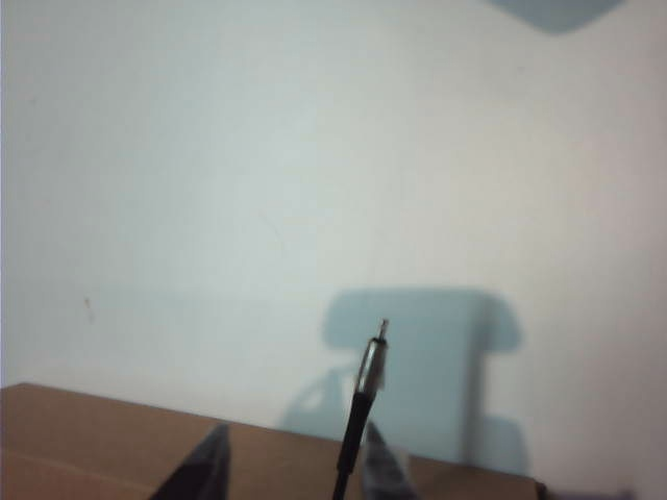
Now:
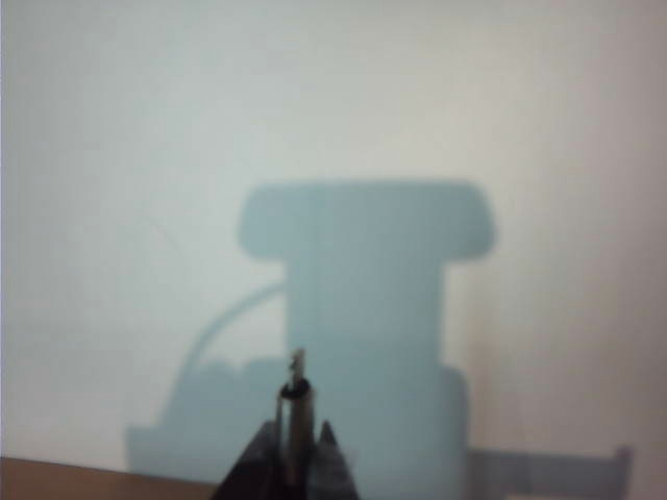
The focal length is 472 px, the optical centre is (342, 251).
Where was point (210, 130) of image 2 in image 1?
[310, 152]
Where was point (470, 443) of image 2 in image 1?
[490, 407]
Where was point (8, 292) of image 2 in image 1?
[142, 265]
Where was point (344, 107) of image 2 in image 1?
[409, 140]
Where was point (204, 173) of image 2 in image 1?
[302, 183]
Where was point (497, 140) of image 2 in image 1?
[520, 167]
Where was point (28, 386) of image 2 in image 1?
[142, 342]
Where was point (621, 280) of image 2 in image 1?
[614, 277]
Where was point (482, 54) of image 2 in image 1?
[510, 107]
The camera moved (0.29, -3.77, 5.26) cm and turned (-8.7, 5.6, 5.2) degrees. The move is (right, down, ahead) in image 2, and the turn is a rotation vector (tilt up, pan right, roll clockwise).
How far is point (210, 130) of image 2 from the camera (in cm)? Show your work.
Same point in image 1: (310, 152)
Lens distortion: small
Corrected for the turn = (310, 152) rotated by (8.7, -5.6, -5.2) degrees = (248, 78)
Parallax in y = 78 - 130 = -52 px
Pixels from centre = 78 - 251 = -173 px
Depth = (focal length * move down - pixels from centre * move ahead) / parallax = (472 * (-3.77) - (-173) * 5.26) / (-52) = (-1779.44 - (-909.98)) / (-52) = -869.46 / (-52) = 16.7 cm
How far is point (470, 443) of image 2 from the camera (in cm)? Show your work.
Same point in image 1: (490, 407)
Lens distortion: small
Corrected for the turn = (490, 407) rotated by (8.7, -5.6, -5.2) degrees = (446, 317)
Parallax in y = 317 - 443 = -126 px
Pixels from centre = 317 - 251 = 66 px
Depth = (focal length * move down - pixels from centre * move ahead) / parallax = (472 * (-3.77) - 66 * 5.26) / (-126) = (-1779.44 - 347.16) / (-126) = -2126.6 / (-126) = 16.9 cm
